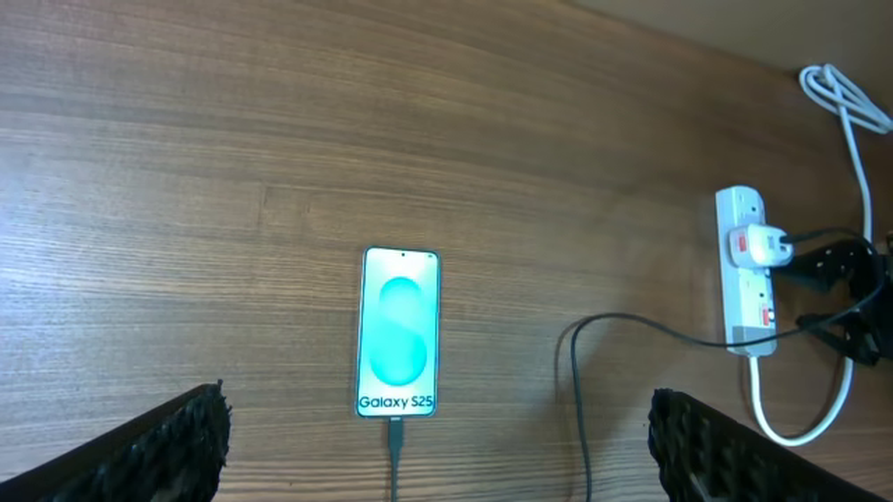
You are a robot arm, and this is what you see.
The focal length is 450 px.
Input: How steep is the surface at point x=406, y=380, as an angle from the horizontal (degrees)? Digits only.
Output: 2
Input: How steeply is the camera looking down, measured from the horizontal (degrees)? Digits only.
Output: 68
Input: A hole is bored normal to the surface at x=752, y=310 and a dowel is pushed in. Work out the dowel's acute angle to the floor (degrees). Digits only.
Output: 86
